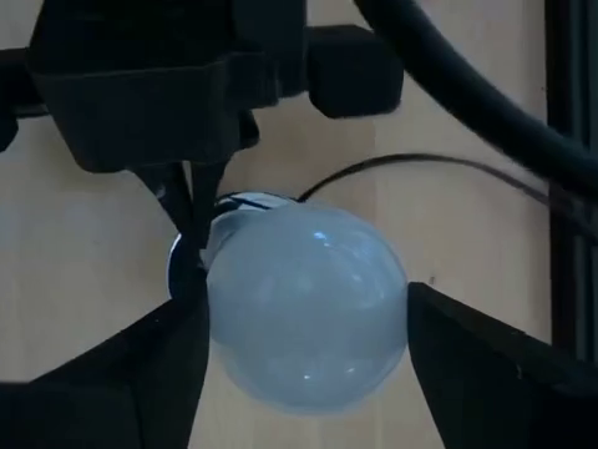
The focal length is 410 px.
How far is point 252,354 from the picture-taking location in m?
0.11

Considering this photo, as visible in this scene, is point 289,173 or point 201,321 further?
point 289,173

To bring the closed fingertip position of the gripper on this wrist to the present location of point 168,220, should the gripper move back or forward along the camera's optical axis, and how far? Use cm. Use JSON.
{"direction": "forward", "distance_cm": 12.5}

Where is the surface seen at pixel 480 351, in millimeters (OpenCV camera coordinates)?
(32, 23, 74)

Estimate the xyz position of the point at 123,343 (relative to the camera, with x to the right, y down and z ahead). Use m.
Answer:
(-0.031, 0.021, 0.068)

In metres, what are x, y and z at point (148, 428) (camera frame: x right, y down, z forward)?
(-0.024, 0.033, 0.063)

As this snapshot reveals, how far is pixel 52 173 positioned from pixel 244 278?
172 mm

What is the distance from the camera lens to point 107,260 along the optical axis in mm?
227

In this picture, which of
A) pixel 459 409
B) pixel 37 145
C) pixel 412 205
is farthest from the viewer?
pixel 412 205

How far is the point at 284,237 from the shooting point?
11.4 cm

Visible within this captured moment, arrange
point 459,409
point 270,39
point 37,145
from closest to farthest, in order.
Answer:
point 459,409 → point 270,39 → point 37,145

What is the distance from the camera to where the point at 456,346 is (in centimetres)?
8.2

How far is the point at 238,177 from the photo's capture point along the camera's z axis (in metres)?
0.24

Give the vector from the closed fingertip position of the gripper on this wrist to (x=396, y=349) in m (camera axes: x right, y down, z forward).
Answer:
(0.024, 0.015, 0.001)

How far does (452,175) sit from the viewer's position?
27.8 cm

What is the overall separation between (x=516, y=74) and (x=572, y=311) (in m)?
0.17

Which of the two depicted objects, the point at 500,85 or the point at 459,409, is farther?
the point at 500,85

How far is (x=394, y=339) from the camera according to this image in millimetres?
110

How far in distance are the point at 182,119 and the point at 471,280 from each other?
9.48 inches

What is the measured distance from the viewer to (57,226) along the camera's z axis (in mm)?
221

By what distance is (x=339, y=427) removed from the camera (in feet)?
0.86

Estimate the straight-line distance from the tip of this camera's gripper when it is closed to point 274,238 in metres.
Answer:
0.02

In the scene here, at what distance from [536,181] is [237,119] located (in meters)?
0.26

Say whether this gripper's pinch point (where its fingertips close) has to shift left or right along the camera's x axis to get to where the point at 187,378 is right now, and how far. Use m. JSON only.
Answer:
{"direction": "left", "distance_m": 0.025}

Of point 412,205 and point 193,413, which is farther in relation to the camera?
point 412,205

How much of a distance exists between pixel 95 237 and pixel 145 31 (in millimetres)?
159

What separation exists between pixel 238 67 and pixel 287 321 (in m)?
0.07
